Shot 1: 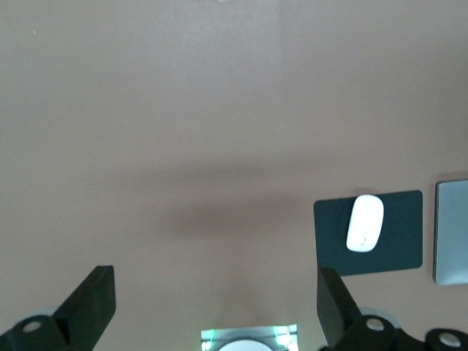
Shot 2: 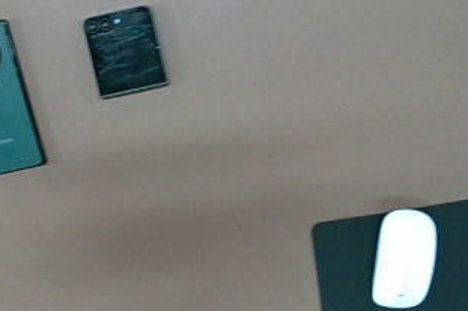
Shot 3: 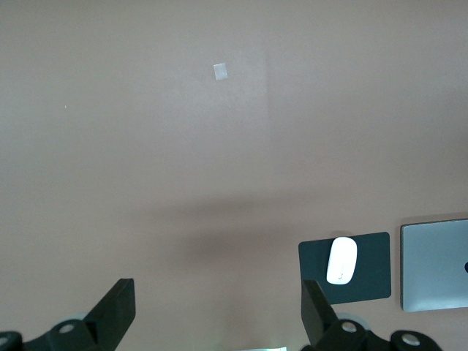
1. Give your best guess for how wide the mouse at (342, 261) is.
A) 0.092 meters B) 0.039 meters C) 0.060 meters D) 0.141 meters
C
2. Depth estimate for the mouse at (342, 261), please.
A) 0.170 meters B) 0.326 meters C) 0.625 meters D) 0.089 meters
C
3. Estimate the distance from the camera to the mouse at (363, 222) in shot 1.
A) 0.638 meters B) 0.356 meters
A
